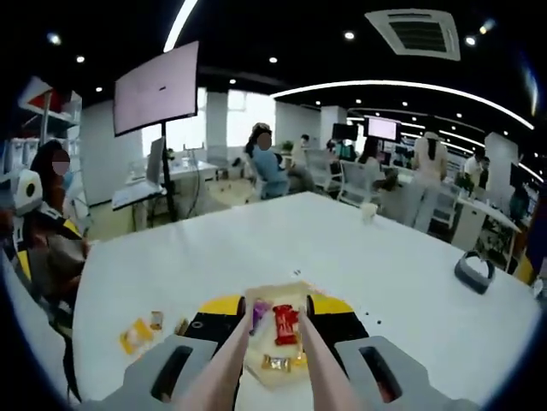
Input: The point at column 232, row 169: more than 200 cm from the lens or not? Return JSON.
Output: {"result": true}
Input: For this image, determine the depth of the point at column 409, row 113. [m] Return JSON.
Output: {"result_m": 3.747}
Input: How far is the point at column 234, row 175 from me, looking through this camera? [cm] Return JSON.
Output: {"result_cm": 480.1}
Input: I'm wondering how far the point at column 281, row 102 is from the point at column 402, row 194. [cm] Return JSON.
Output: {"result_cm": 486.2}
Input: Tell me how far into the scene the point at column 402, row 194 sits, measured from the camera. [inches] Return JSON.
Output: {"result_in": 72.6}
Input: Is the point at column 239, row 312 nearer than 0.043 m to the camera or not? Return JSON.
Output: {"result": false}
